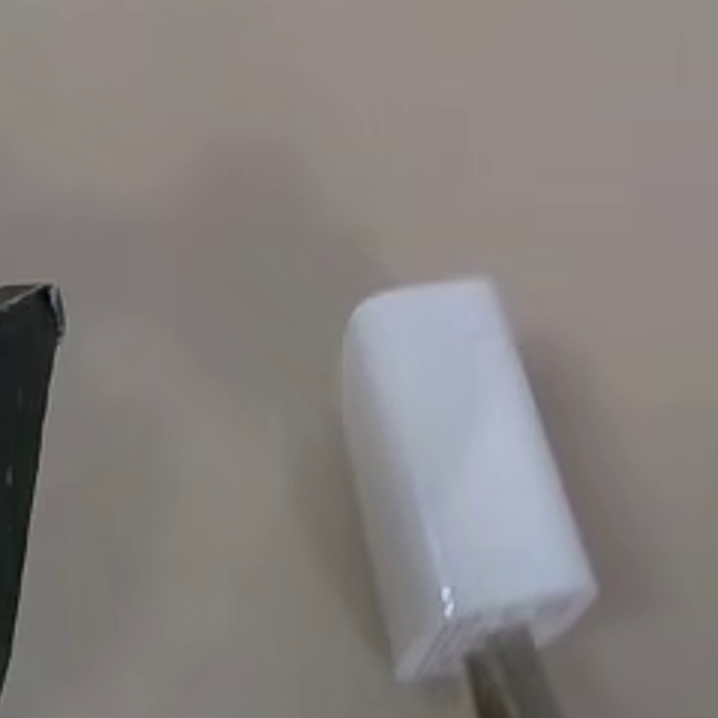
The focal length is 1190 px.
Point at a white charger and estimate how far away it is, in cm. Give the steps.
Pixel: (464, 479)
Endpoints: (369, 545), (565, 500)
Size in pixels = sqrt((565 - 369)^2 + (545 - 500)^2) = 201 px
Physical size ≈ 3.0 cm
Distance from the camera = focal length * physical size / size in pixels = 1190 * 3.0 / 201 = 17.8 cm
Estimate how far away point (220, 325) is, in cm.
20.0
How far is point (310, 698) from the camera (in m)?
0.167
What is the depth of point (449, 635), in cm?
16.3
